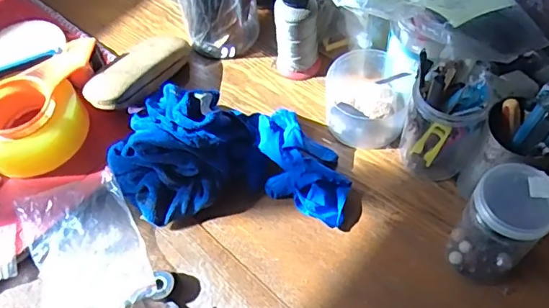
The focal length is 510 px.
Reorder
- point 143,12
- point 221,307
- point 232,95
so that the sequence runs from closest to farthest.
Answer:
point 221,307, point 232,95, point 143,12

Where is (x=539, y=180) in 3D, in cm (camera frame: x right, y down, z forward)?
(21.7, 2.1, 41.6)

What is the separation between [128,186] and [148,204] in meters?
0.032

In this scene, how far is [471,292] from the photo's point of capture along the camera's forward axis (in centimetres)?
49.0

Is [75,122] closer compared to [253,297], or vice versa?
[253,297]

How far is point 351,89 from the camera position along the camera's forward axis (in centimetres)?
58.4

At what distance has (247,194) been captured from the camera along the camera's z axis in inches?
21.88

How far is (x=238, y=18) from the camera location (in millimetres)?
642

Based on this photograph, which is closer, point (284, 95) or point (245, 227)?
point (245, 227)

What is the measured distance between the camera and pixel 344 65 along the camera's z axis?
0.596 metres

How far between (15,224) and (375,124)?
0.402 m

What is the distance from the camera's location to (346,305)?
0.491 m

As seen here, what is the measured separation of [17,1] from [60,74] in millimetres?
221

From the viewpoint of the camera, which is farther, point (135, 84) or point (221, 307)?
point (135, 84)

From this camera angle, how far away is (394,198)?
553mm

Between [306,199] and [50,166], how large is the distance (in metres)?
0.288

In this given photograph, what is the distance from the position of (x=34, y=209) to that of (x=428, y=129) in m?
0.408

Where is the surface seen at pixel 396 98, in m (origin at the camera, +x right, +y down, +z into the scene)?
(0.142, -0.065, 0.594)

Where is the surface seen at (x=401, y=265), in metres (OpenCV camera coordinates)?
(0.127, 0.111, 0.509)

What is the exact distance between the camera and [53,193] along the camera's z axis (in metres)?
0.542

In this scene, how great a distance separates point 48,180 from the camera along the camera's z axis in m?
0.575

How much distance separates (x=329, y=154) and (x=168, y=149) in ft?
0.584

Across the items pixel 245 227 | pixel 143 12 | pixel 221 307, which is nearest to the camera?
pixel 221 307
